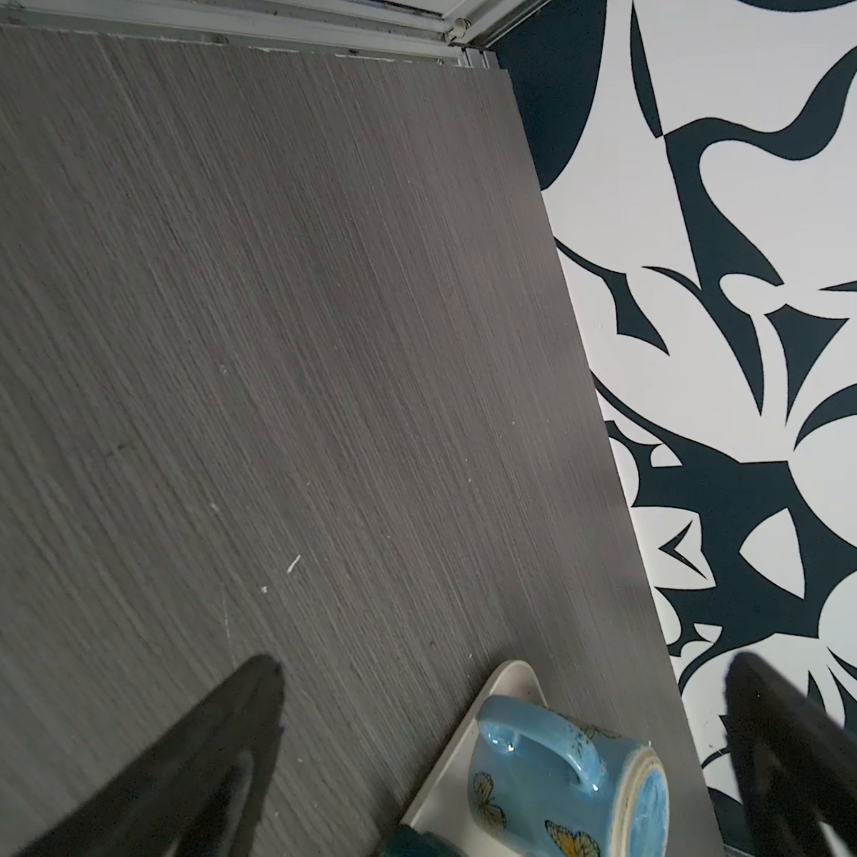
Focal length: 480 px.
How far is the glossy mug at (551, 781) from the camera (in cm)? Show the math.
Physical span ≈ 13.5 cm
Edges: (469, 768), (668, 801)
Apparent span = sqrt((668 - 469)^2 + (801 - 768)^2) = 202 px
Distance from the camera = focal length * physical span / apparent span = 480 * 13.5 / 202 = 32.1 cm
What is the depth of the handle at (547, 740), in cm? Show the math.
Physical span ≈ 8.3 cm
Edges: (481, 709), (604, 768)
Apparent span = sqrt((604 - 481)^2 + (768 - 709)^2) = 136 px
Distance from the camera = focal length * physical span / apparent span = 480 * 8.3 / 136 = 29.3 cm
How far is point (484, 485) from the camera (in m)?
0.388
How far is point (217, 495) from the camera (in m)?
0.233
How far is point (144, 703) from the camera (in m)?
0.204
